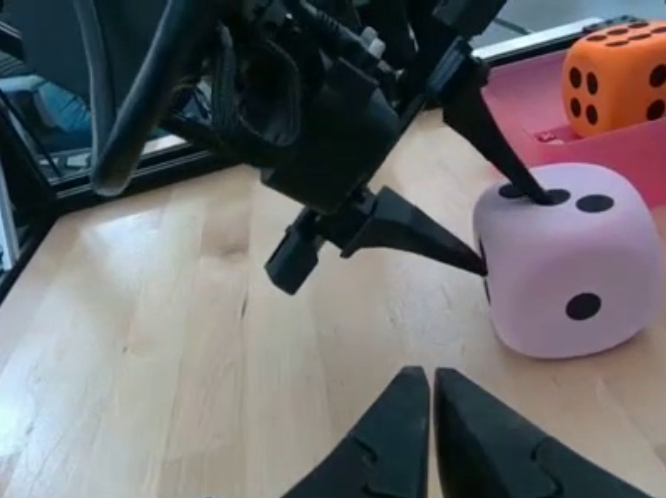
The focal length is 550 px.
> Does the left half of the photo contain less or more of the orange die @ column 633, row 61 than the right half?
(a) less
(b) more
a
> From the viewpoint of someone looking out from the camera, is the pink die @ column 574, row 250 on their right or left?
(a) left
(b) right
b
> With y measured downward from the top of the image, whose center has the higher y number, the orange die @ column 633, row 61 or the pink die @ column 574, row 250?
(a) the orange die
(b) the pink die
b
